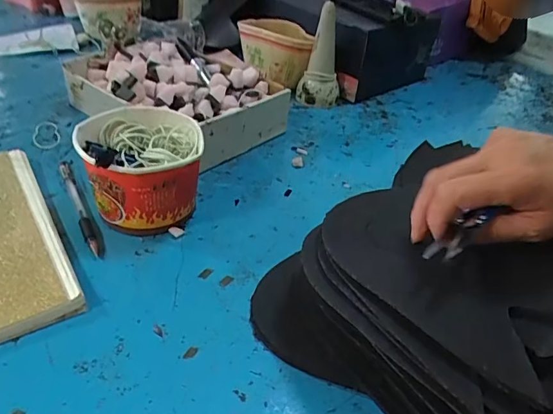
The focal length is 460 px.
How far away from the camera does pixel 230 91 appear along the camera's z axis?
0.62 meters

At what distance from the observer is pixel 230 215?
19.42 inches

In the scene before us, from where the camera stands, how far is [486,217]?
289 millimetres

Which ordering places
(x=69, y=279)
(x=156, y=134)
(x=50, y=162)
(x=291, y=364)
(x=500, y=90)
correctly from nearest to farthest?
(x=291, y=364) < (x=69, y=279) < (x=156, y=134) < (x=50, y=162) < (x=500, y=90)

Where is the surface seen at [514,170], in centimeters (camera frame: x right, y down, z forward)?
(14.5, -2.3, 27.7)

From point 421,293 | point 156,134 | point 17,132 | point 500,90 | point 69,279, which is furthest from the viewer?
point 500,90

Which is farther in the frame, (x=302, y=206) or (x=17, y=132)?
(x=17, y=132)

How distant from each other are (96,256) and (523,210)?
0.35 metres

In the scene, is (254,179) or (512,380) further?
(254,179)

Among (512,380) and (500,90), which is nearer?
(512,380)

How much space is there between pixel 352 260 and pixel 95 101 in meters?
0.44

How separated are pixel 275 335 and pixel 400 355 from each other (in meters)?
0.12

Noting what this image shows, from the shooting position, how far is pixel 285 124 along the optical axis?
0.64m

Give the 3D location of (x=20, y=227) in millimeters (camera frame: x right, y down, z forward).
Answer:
(-236, 19, 438)

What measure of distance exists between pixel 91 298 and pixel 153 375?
93mm

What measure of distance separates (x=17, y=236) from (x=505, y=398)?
1.344ft

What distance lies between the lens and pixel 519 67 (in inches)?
40.72

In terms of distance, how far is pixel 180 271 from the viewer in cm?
42.2

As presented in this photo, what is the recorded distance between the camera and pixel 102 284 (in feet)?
1.32

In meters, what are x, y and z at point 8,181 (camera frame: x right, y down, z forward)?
(-0.276, -0.026, 0.488)

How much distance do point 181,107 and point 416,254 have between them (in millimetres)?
370

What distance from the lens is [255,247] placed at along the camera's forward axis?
0.45 metres

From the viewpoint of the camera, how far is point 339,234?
1.128 feet
